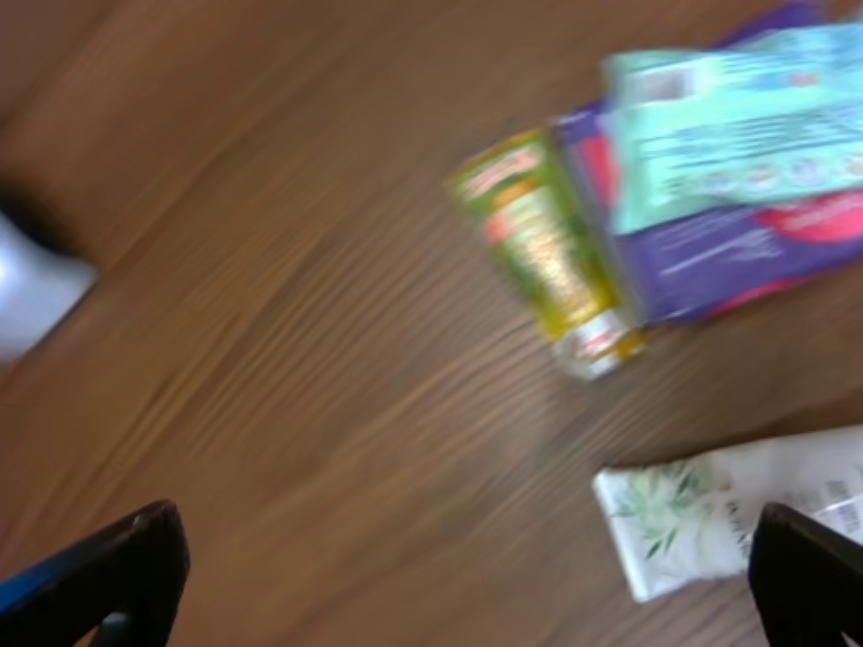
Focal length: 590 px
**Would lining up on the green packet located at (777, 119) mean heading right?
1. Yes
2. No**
1

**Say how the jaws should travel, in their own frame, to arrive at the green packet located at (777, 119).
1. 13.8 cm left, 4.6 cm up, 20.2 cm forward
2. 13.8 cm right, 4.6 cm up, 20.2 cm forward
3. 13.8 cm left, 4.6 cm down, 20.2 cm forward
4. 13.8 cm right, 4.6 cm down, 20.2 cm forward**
2

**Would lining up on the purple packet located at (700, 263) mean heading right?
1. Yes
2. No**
1

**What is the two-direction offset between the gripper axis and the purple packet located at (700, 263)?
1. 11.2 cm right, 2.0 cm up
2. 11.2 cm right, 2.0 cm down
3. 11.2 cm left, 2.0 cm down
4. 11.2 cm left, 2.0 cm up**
2

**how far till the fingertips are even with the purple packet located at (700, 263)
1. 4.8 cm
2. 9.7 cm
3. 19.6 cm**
3

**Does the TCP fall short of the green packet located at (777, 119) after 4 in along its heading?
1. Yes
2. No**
1

